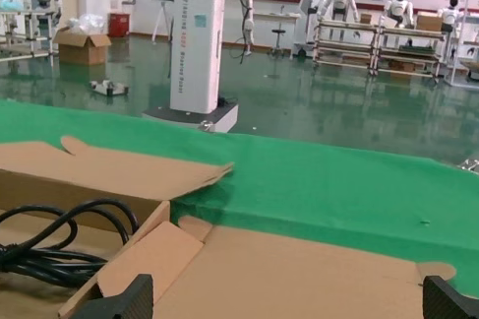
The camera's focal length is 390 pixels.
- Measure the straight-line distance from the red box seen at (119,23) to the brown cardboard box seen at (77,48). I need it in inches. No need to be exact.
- The distance is about 73 in.
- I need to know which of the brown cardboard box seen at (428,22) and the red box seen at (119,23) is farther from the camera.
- My answer is the red box.
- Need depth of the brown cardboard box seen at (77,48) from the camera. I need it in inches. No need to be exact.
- 211 in from the camera.
